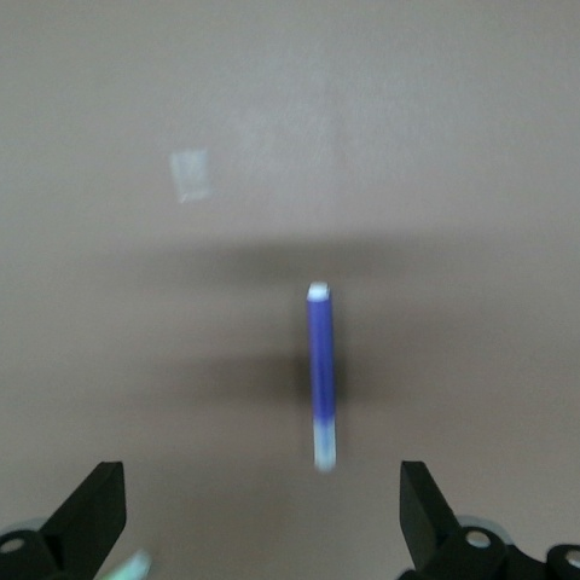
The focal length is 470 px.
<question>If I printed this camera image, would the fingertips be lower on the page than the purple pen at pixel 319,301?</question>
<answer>yes</answer>
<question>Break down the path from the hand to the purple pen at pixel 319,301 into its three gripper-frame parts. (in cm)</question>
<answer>right: 2.8cm, then up: 4.4cm, then forward: 16.0cm</answer>
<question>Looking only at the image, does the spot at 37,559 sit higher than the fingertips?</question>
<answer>no</answer>
